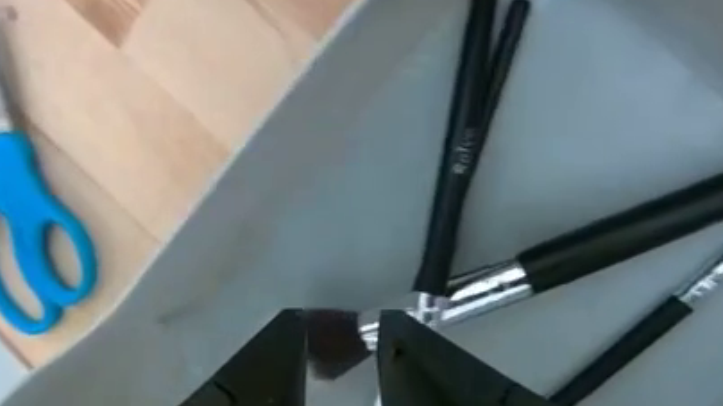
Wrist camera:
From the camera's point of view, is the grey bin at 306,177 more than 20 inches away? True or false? false
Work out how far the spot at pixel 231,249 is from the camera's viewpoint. Measured from the camera, the spot at pixel 231,249 is 7.3 inches away.
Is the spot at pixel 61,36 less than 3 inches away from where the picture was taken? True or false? false
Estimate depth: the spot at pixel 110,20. The range from the camera to the spot at pixel 110,20 is 7.4 inches.
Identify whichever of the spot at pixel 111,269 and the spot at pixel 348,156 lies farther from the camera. In this photo, of the spot at pixel 111,269 and the spot at pixel 348,156, the more distant one is the spot at pixel 111,269.
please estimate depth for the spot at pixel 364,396 The z-distance from the camera to the spot at pixel 364,396 is 7.4 inches.
